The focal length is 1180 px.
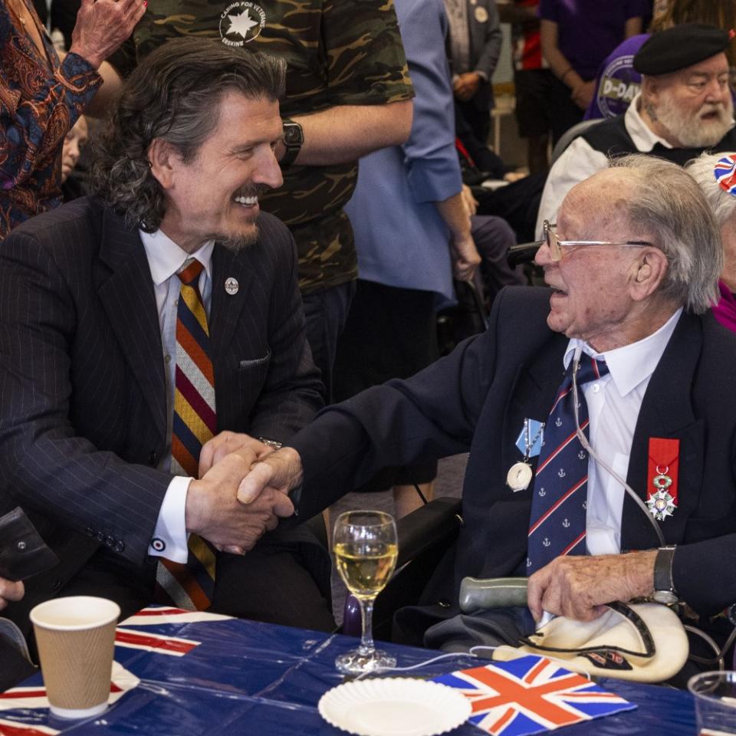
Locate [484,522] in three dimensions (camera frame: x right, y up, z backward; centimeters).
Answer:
(23, -30, -231)

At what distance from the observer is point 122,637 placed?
5.55 ft

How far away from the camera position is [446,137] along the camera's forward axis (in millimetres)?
3729

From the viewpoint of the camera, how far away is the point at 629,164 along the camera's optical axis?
2.35 metres

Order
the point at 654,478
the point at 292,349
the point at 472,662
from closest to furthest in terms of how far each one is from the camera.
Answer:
the point at 472,662, the point at 654,478, the point at 292,349

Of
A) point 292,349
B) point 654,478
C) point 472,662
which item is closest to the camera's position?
point 472,662

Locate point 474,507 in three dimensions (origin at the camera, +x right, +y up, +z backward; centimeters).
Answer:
(21, -28, -233)

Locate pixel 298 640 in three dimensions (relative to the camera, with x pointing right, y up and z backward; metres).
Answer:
(-0.10, -0.39, -1.71)

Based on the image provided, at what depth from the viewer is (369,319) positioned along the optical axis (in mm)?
3768

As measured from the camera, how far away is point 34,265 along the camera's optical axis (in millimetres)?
2252

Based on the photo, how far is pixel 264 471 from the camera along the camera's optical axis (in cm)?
225

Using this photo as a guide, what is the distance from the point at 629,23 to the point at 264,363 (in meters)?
4.83

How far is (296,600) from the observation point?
2.38m

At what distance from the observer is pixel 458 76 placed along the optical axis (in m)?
7.39

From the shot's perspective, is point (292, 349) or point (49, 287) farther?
point (292, 349)

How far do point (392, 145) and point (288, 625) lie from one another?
1.32 m

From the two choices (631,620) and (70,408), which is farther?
(70,408)

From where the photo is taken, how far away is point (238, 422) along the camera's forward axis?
8.35ft

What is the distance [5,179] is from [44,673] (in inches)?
56.3

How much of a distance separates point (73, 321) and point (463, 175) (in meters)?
4.21

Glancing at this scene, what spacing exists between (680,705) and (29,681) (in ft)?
2.80

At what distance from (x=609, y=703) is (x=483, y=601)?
2.00 ft
